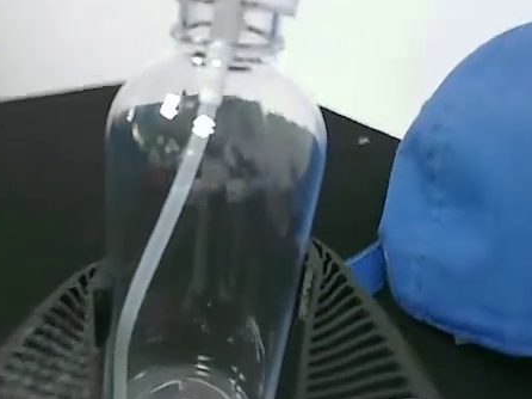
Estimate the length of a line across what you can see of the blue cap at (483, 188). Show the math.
Actual size ≈ 12.0 cm
Opposite edges: (483, 44), (483, 345)
Apparent size = 345 - 44 = 301 px
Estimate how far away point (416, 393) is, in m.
0.08
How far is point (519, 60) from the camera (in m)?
0.21
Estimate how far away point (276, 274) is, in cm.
11.3
